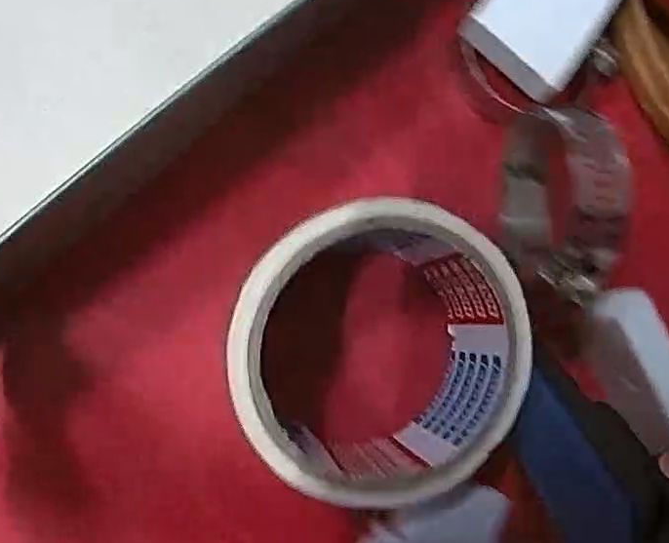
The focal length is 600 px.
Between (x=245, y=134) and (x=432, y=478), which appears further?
(x=245, y=134)

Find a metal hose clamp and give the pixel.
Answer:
[564, 195]

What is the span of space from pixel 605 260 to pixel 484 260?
0.085 feet

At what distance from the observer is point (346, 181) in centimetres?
12.8

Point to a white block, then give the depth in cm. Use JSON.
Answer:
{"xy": [653, 380], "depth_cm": 11.1}

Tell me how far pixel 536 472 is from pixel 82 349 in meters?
0.092

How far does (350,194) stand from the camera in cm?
12.8

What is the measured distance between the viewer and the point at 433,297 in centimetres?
12.9

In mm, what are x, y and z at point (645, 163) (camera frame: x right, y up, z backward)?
(82, 24, -141)

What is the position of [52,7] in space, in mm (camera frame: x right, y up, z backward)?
(-64, 60, -117)

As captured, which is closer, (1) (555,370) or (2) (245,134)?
(1) (555,370)

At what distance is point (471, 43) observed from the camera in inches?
4.58

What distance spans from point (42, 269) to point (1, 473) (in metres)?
0.047

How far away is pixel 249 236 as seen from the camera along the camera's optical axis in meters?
0.124

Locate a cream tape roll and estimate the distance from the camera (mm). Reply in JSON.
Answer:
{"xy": [378, 351], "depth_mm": 126}

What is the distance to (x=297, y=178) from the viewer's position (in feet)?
0.415

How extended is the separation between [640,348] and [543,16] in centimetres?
7.1

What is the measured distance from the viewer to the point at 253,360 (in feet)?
0.316

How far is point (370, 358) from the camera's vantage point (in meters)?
0.126
